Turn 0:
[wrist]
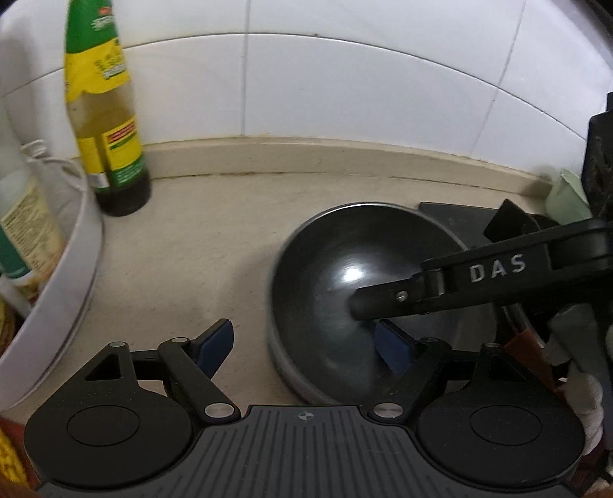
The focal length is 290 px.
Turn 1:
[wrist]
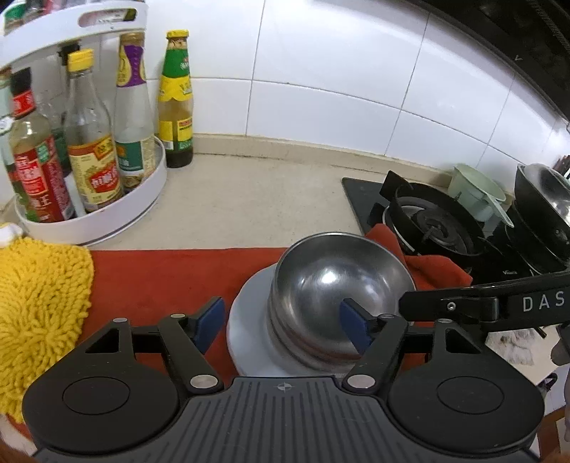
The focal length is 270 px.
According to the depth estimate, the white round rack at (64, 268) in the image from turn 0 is 15 centimeters from the camera.
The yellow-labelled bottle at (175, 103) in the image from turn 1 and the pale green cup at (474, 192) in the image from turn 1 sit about 64 centimeters from each other.
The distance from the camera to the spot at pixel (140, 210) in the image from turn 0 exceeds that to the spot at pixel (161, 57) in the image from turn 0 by 6 centimeters.
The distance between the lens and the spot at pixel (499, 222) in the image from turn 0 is 26 centimeters.
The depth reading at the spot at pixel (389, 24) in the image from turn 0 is 21 centimeters.
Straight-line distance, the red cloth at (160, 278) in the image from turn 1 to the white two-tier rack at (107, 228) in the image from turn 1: 11 centimeters.
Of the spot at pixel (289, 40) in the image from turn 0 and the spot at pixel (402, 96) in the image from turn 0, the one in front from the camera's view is the spot at pixel (289, 40) in the image from turn 0.
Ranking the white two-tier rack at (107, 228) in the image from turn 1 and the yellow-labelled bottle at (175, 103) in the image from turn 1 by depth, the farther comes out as the yellow-labelled bottle.
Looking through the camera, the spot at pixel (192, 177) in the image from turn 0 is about 32 centimeters away.
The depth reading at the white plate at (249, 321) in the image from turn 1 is 25 centimeters.
